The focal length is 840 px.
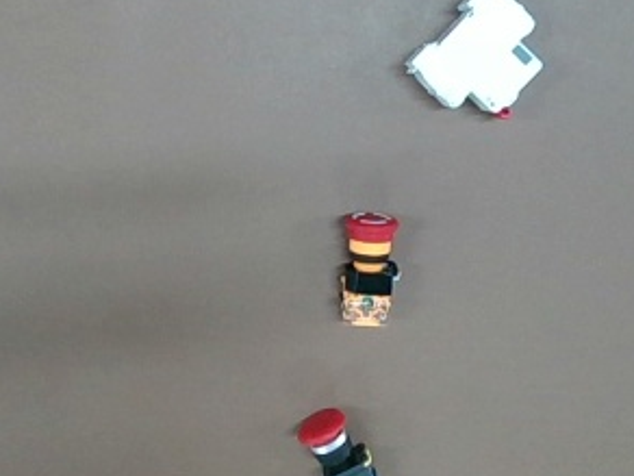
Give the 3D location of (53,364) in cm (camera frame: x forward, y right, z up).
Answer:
(62.5, -20.1, -9.6)

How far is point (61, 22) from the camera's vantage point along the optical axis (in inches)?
22.78

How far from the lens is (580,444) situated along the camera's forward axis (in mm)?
656

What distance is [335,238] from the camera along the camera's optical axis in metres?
0.616

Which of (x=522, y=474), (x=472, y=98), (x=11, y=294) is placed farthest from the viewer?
(x=522, y=474)

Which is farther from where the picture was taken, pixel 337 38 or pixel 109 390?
pixel 109 390

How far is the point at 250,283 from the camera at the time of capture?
620 mm

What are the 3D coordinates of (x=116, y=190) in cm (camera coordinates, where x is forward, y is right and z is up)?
(60.2, -14.7, 3.5)

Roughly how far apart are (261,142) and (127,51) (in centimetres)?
11.5

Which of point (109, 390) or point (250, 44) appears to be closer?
point (250, 44)

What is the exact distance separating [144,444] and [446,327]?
0.246 m

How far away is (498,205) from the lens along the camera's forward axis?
61.8 centimetres

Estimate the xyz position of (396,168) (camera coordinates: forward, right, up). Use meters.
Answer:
(0.609, 0.055, 0.050)

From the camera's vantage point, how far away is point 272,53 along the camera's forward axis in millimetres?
589

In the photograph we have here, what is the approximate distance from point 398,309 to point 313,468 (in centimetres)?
14.0

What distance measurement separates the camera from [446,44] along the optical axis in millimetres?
562

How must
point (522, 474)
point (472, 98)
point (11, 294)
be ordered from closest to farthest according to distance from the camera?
point (472, 98), point (11, 294), point (522, 474)

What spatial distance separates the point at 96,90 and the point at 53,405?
24.2cm

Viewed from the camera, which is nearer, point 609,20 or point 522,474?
point 609,20

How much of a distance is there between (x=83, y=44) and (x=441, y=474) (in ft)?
1.370

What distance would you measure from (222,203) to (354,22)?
15.8 cm

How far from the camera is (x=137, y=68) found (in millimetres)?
587

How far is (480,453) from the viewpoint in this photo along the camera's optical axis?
2.145 feet
